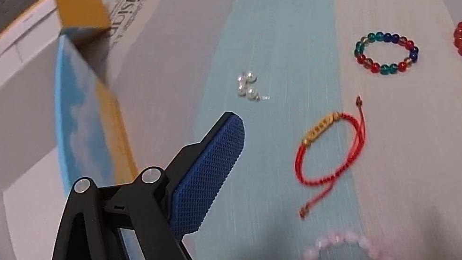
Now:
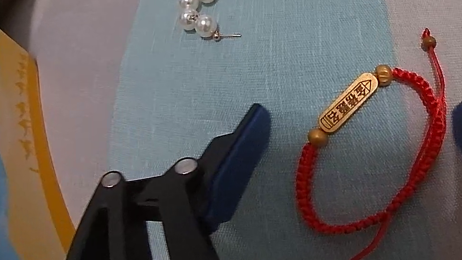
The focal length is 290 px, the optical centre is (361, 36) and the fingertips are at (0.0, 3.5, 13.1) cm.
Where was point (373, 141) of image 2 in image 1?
[330, 145]
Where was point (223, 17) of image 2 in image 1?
[260, 89]
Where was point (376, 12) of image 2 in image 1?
[335, 87]
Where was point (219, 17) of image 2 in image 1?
[258, 89]
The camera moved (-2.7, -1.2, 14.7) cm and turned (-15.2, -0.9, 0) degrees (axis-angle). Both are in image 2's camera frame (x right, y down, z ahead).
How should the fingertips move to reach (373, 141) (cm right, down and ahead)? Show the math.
In image 1: (330, 145)
Lens distortion: too large to triangulate
Depth by eye ≈ 11.0 cm
Right of the camera ≈ 0.5 cm
Down from the camera ≈ 4.2 cm
From the fingertips = (right, down, depth) − fingertips = (0.5, 4.2, 11.0) − (0.0, 3.5, 13.1) = (0.5, 0.7, -2.1) cm
Would closing now pinch that exact spot? yes
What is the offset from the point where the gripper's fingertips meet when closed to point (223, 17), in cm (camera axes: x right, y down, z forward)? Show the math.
In image 1: (260, 89)
Lens distortion: too large to triangulate
Depth by eye ≈ 13.8 cm
Right of the camera ≈ -7.1 cm
Down from the camera ≈ -1.0 cm
From the fingertips = (right, down, depth) − fingertips = (-7.1, -1.0, 13.8) − (0.0, 3.5, 13.1) = (-7.1, -4.5, 0.7) cm
Would closing now pinch that exact spot? no
